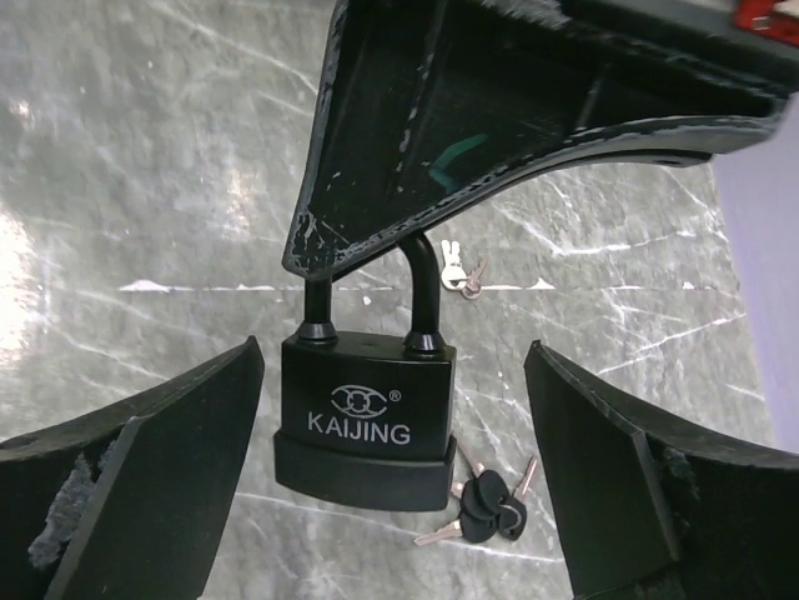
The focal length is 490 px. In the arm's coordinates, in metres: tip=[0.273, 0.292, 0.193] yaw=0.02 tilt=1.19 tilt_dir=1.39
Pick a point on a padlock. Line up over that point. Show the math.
Padlock: pixel (365, 440)
Where the gripper would land: (391, 358)
Offset right in the image ≈ -0.007 m
Offset up in the image ≈ -0.024 m
Image right, in the arm's axes = (cos(yaw), sin(yaw)) = (cos(0.02), sin(0.02)) = (1.000, 0.020)
Image up, in the arm's axes = (-sin(yaw), cos(yaw)) = (-0.020, 1.000)
Move = offset right · image right + offset up · image up = -0.007 · (1.000, 0.020) + (-0.024) · (-0.020, 1.000) = (-0.007, -0.024) m
Goal = tip + move = (0.273, 0.292) + (-0.007, -0.024) = (0.266, 0.268) m
Distance to move = √((-0.007)² + (-0.024)²) = 0.025 m
Already lined up (within 0.02 m)? 0.025 ≥ 0.02, so no
